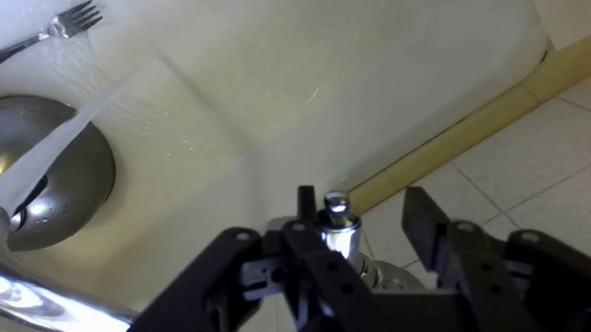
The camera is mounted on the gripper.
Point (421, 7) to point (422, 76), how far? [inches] approx. 3.6 inches
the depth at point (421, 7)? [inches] approx. 17.8 inches
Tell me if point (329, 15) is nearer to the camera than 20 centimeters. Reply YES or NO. NO
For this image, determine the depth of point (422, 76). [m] approx. 0.431 meters
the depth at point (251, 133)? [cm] approx. 51.6 centimeters
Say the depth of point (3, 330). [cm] approx. 46.0 centimeters
